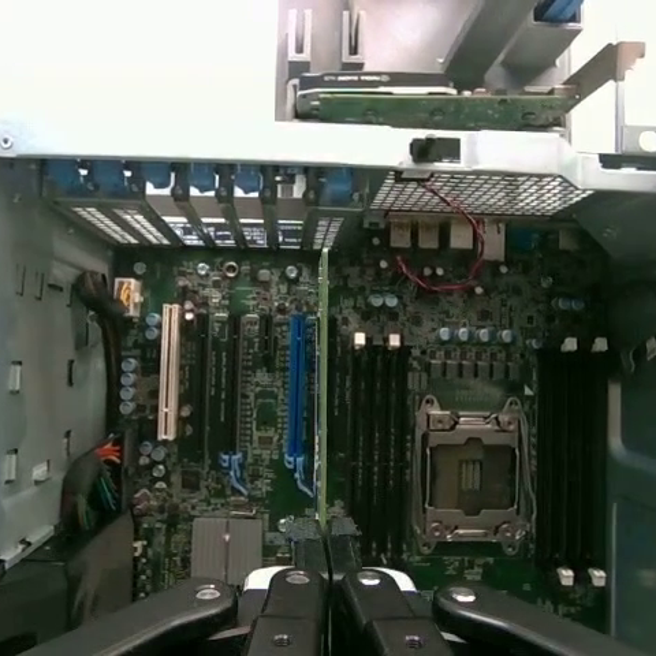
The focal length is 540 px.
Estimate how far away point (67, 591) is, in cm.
23.3
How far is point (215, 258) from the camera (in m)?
0.357
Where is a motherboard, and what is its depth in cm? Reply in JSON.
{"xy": [346, 381], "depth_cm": 35.3}
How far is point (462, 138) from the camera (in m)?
0.209
